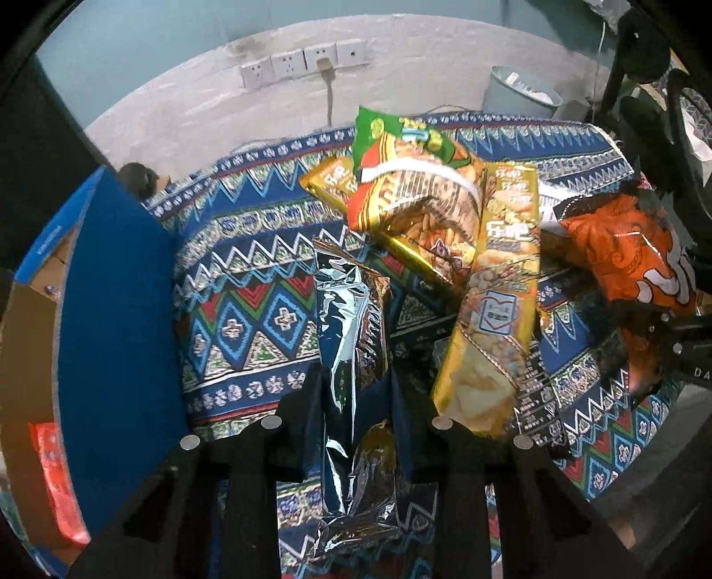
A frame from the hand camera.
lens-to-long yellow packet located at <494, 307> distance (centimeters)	12.3
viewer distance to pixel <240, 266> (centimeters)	18.3
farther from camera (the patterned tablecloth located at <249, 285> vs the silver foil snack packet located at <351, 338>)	patterned tablecloth
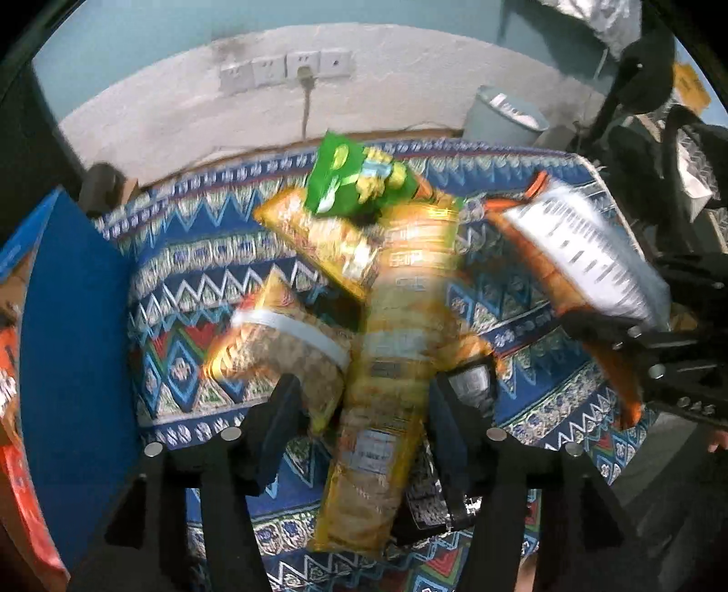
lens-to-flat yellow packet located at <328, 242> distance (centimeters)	18.2
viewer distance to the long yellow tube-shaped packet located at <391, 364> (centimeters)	12.3
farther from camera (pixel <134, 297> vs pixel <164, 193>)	pixel <164, 193>
